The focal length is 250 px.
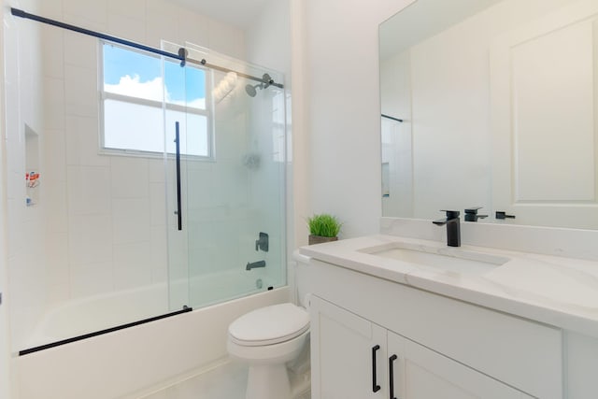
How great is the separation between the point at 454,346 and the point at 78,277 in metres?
2.43

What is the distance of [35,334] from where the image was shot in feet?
4.64

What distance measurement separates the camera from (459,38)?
3.74 feet

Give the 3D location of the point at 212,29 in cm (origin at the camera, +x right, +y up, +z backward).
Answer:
(-85, 167, -248)

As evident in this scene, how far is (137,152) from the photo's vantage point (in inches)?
84.9

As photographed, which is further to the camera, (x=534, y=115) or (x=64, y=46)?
(x=64, y=46)

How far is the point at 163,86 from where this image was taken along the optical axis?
1.73m

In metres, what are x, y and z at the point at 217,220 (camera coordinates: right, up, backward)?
(-0.61, -0.16, -1.88)

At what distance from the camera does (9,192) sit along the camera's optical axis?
44.5 inches

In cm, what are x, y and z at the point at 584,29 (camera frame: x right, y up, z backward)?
(93, 56, -83)

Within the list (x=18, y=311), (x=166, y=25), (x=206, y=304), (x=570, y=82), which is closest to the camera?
(x=570, y=82)

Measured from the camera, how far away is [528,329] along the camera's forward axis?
49 centimetres

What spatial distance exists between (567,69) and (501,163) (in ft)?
1.14

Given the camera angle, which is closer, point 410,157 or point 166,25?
point 410,157

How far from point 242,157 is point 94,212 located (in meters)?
1.23

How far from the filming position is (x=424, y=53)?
128 centimetres

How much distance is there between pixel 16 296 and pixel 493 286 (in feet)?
6.36

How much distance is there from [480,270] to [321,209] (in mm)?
1091

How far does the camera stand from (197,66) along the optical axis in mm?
1766

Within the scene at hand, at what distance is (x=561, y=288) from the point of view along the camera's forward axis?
0.56 meters

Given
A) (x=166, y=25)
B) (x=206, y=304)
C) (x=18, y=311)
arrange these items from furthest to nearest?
(x=166, y=25) > (x=206, y=304) > (x=18, y=311)

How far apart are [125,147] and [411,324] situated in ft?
7.84

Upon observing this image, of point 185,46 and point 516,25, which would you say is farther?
point 185,46
